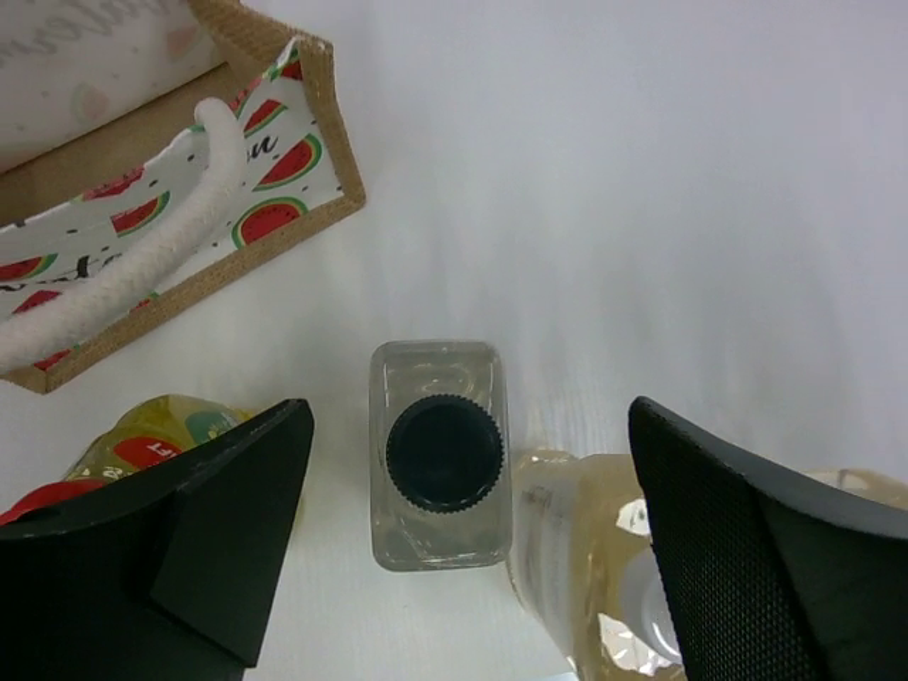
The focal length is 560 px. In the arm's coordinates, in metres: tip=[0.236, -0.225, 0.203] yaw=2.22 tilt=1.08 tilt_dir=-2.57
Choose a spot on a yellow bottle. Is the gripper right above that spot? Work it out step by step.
Yellow bottle: pixel (149, 441)
Going straight down, the gripper lands at: (459, 415)
Error right in the picture ≈ -0.097 m
Error up in the picture ≈ -0.007 m
Picture right, in the arm's axes = (cos(yaw), sin(yaw)) = (cos(2.22), sin(2.22)) = (-0.605, 0.797)
Picture up, in the arm's axes = (-sin(yaw), cos(yaw)) = (-0.797, -0.605)
Move = error right · picture right + error up · picture up = -0.097 · (-0.605, 0.797) + (-0.007) · (-0.797, -0.605) = (0.064, -0.073) m
Goal = tip + move = (0.236, -0.225) + (0.064, -0.073) = (0.300, -0.298) m
Distance to move = √(0.064² + (-0.073)²) = 0.097 m
Lined up (within 0.02 m)? 0.097 ≥ 0.02, so no
